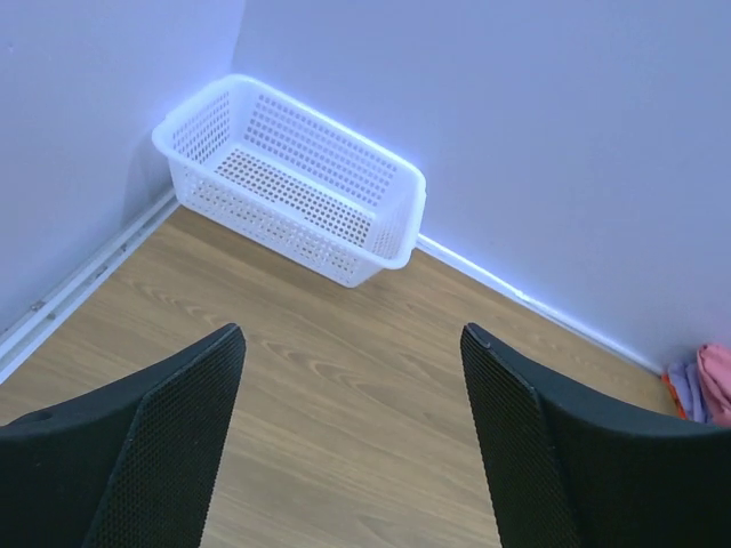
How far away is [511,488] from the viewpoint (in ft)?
0.340

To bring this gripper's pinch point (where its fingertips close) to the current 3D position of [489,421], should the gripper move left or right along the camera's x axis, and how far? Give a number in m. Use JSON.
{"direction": "right", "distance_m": 0.039}

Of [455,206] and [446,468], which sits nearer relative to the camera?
[446,468]

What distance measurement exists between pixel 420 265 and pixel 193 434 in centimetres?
66.0

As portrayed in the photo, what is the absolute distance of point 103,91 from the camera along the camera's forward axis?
1.384 feet

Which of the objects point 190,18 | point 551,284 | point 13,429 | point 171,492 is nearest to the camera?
point 13,429

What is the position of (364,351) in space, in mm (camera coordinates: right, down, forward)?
(-5, 93, 590)

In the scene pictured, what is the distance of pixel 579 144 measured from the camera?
64.7cm

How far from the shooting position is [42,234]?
1.397 feet

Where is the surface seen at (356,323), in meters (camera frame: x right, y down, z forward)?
(-0.016, 0.059, 0.612)

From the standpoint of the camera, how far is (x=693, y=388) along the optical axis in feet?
2.673

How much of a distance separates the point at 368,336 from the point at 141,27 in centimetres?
42.9

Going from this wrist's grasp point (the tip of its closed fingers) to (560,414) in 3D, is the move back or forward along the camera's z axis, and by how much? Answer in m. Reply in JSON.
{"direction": "back", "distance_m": 0.072}

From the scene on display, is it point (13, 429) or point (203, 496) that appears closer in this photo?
point (13, 429)

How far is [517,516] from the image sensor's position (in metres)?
0.098

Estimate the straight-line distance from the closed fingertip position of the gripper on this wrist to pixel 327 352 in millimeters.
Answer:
421

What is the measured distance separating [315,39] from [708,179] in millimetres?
603

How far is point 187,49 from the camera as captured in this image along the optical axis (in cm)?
53.9

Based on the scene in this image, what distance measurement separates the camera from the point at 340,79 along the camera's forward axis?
66.1 cm

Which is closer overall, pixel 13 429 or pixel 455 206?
pixel 13 429

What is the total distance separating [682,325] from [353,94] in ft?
2.347

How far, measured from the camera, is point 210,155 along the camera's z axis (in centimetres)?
67.1

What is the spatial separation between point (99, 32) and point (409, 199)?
0.450 metres

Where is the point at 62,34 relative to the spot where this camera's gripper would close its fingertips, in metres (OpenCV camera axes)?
(-0.233, -0.208, 0.196)

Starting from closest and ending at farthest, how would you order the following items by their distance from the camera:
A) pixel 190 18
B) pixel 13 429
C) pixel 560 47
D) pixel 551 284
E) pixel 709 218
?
pixel 13 429 → pixel 190 18 → pixel 560 47 → pixel 709 218 → pixel 551 284

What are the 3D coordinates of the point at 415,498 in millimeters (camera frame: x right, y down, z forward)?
(51, 241, 491)

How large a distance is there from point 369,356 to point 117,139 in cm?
38.6
